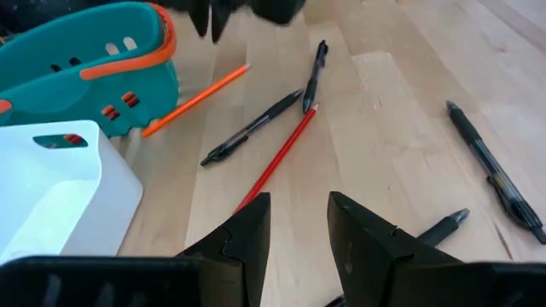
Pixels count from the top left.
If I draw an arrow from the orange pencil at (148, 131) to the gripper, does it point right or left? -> right
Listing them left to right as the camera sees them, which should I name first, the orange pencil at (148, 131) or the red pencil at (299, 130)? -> the orange pencil
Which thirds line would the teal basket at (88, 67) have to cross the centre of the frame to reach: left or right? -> right
